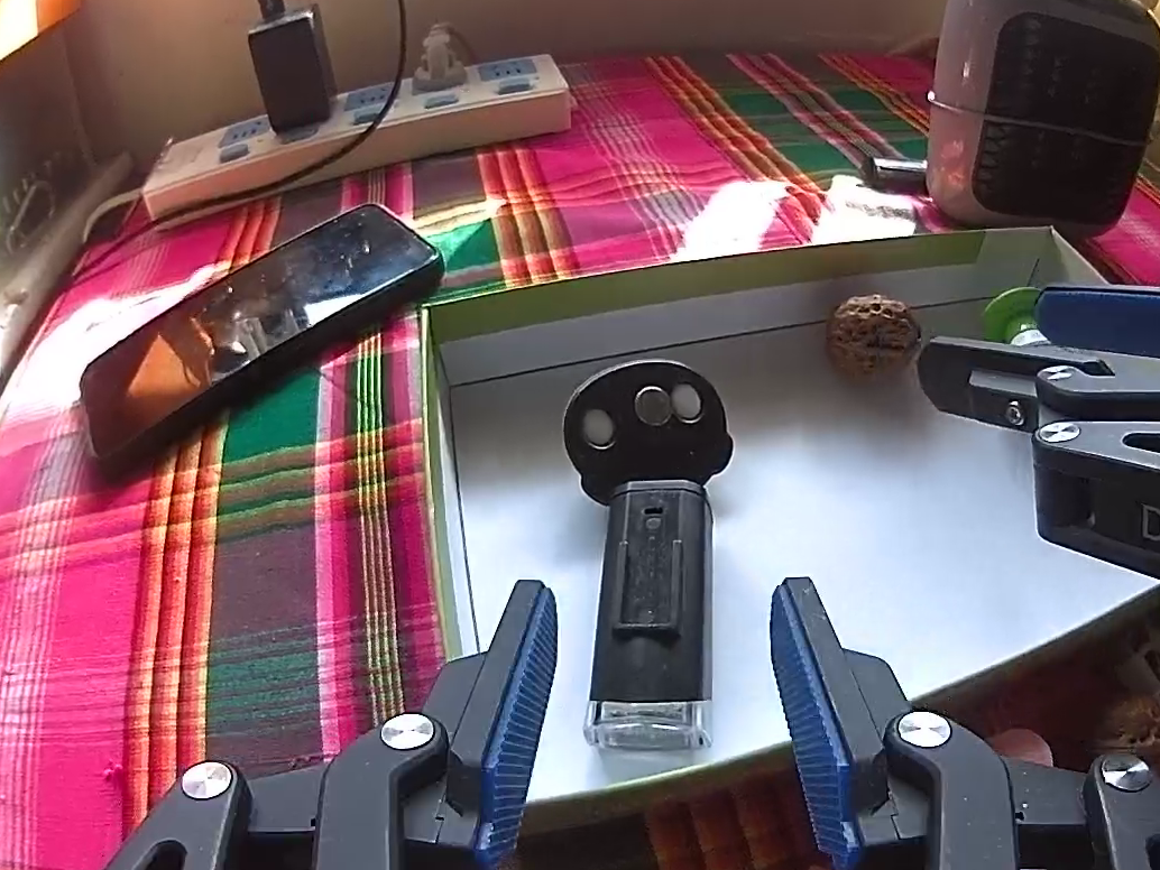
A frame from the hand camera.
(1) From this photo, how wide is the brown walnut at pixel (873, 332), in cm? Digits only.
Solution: 3.1
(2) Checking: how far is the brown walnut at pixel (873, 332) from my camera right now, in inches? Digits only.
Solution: 8.4
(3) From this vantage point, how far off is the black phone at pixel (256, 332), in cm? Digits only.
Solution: 23.1
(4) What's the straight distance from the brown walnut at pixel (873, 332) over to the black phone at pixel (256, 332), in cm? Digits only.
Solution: 22.4
